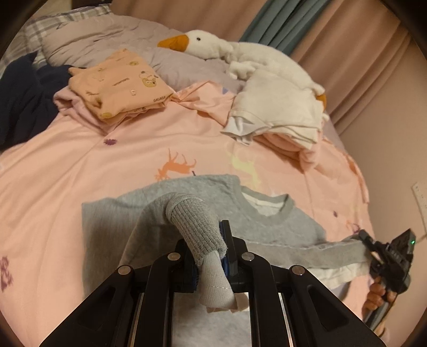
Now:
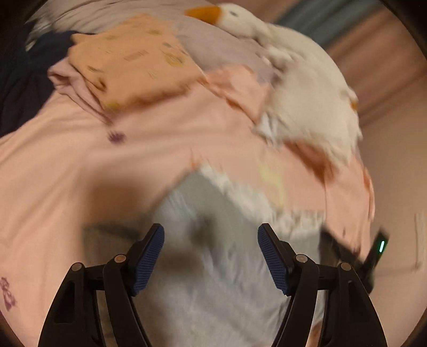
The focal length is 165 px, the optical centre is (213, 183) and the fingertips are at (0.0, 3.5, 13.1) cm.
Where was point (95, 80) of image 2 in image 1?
[93, 100]
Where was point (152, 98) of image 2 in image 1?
[136, 113]
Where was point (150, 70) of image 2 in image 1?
[132, 91]
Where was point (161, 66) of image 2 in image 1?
[140, 88]
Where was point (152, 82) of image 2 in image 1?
[135, 99]
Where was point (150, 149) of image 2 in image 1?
[136, 148]
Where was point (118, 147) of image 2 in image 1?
[112, 147]
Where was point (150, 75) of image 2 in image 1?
[133, 94]
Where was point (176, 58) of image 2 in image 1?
[150, 82]
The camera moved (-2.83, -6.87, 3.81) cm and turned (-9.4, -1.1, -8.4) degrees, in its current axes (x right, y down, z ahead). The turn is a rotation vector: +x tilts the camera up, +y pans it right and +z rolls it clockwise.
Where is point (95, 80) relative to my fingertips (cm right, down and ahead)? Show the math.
Match in image 1: (93, 100)
Lens distortion: too large to triangulate
Depth by eye ≈ 12.7 cm
Right of the camera ≈ -13.6 cm
Down from the camera ≈ -12.0 cm
Offset = (right, down, depth) - fingertips = (-13.6, -12.0, 12.7) - (0.0, 3.5, 13.1) = (-13.6, -15.5, -0.4) cm
If I closed now, would that point be between the fingertips? no
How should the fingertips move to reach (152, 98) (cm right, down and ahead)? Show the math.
Match in image 1: (136, 113)
Lens distortion: too large to triangulate
Depth by eye ≈ 20.1 cm
Right of the camera ≈ -8.6 cm
Down from the camera ≈ -12.0 cm
Offset = (right, down, depth) - fingertips = (-8.6, -12.0, 20.1) - (0.0, 3.5, 13.1) = (-8.6, -15.5, 7.0) cm
If I closed now, would that point be between the fingertips? no
